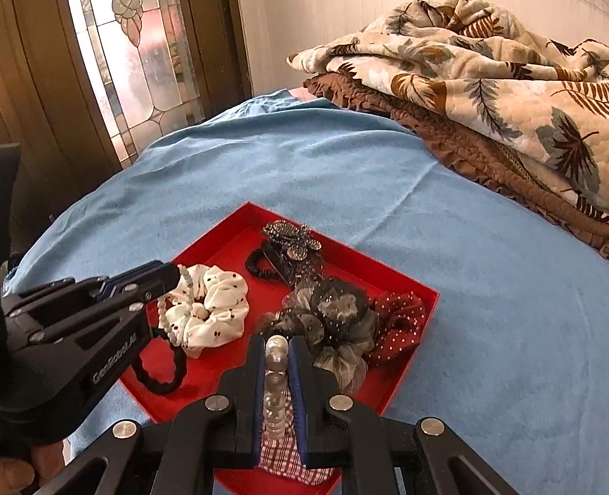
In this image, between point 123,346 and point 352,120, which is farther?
point 352,120

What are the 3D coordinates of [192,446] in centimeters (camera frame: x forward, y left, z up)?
(5.4, 2.5, -4.6)

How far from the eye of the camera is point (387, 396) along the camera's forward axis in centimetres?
19.8

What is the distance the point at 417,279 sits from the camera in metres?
0.313

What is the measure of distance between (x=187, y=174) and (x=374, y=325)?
40.3cm

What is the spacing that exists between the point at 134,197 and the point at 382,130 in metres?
0.456

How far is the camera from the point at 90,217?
1.232ft

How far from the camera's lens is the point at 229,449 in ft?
0.195

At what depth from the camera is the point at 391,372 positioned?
0.232m

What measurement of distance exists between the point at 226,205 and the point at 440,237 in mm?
289

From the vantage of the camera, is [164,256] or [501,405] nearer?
[501,405]

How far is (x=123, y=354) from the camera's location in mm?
101

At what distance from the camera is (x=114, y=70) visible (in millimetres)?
634

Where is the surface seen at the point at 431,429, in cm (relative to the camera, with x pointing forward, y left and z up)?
(6.5, -3.6, -4.9)

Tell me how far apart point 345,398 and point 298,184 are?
1.227ft

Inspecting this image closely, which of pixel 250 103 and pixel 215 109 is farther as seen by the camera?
pixel 215 109

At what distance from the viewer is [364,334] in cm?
20.6
